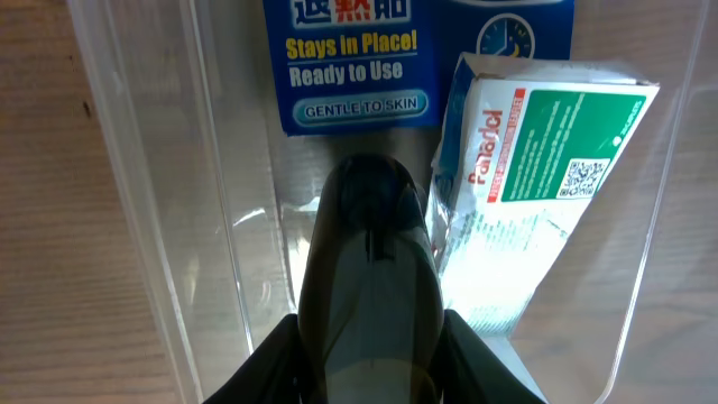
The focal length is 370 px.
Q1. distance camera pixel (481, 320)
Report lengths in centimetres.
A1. It's 15.2 cm away.

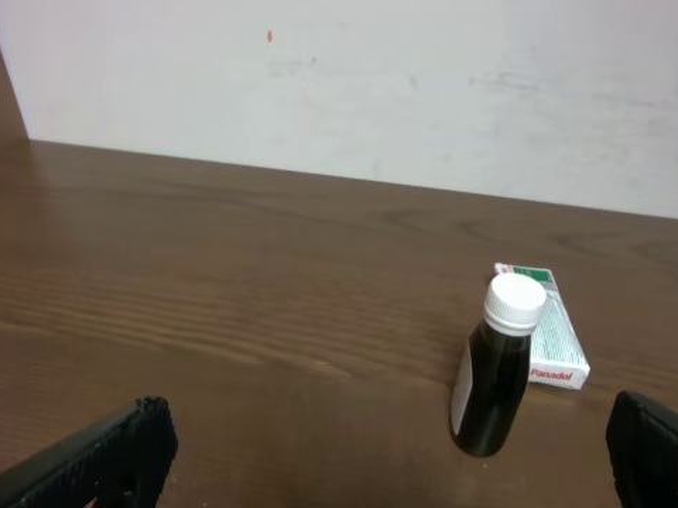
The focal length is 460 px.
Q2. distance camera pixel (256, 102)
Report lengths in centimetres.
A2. It's 59.5 cm away.

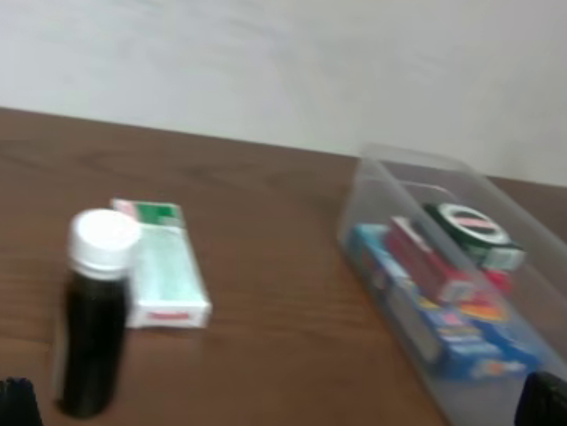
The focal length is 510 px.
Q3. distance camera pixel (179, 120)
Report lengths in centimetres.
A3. It's 61.3 cm away.

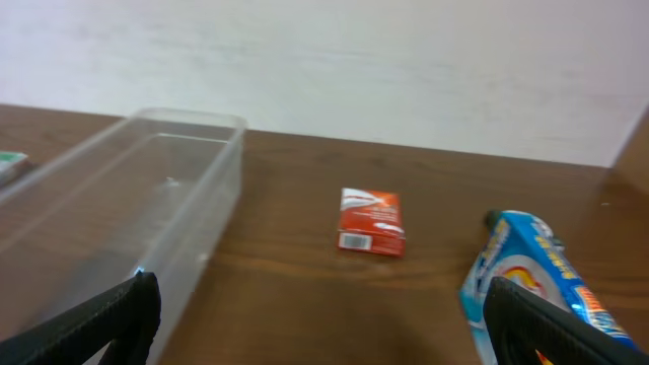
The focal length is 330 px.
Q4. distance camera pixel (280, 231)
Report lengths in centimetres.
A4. It's 37.9 cm away.

